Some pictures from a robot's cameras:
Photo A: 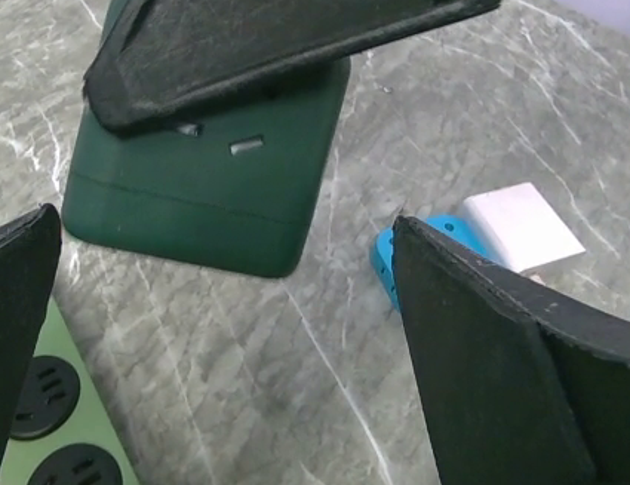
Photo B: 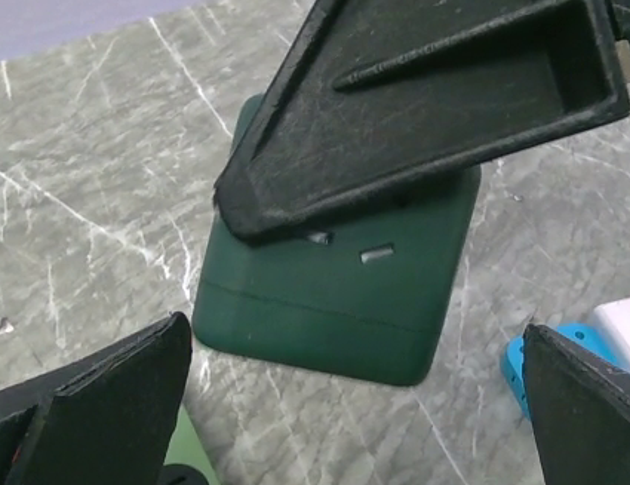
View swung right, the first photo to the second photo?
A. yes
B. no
B.

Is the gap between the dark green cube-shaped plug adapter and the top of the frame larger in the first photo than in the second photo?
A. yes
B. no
B.

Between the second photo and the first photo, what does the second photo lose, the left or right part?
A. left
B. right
B.

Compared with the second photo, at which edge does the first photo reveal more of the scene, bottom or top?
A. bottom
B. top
A.

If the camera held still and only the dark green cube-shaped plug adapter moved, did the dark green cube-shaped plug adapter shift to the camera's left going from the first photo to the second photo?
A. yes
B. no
B.

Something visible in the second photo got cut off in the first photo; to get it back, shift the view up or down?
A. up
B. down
A.

